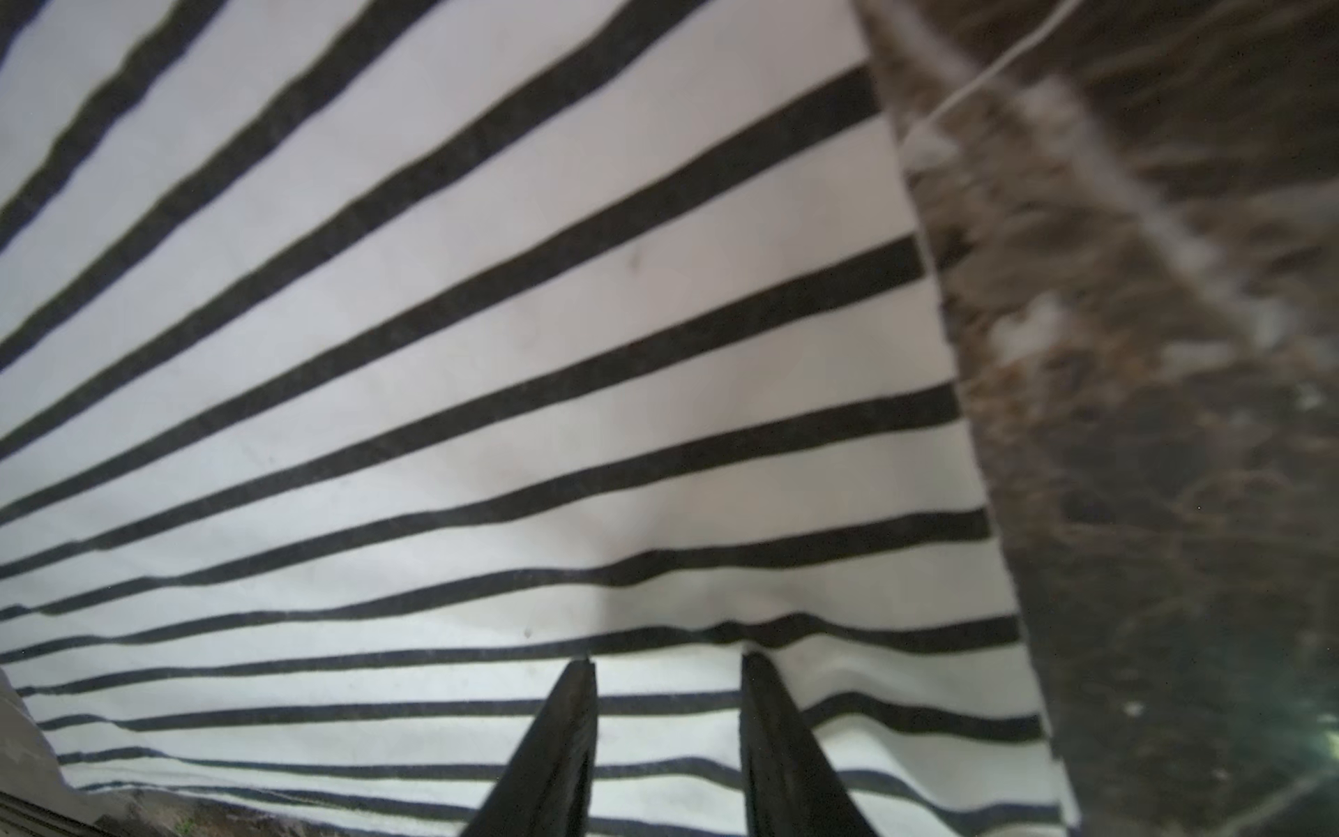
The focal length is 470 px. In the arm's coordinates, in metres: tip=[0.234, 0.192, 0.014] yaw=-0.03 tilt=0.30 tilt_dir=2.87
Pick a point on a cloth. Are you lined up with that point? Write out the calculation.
Cloth: at (476, 358)
Where the gripper would land: (679, 656)
Error right in the picture ~ -0.036 m
Error up in the picture ~ 0.060 m
Picture right, in the arm's axes = (cos(yaw), sin(yaw)) = (cos(-0.03), sin(-0.03)) = (1.000, -0.030)
Picture up, in the arm's axes = (-sin(yaw), cos(yaw)) = (0.030, 1.000)
Move = error right * picture right + error up * picture up = -0.036 * (1.000, -0.030) + 0.060 * (0.030, 1.000) = (-0.034, 0.061) m
Goal = tip + move = (0.234, 0.192) + (-0.034, 0.061) = (0.200, 0.253) m
Distance to move = sqrt((-0.034)**2 + 0.061**2) = 0.070 m
Lined up (within 0.02 m)? 0.070 >= 0.02, so no
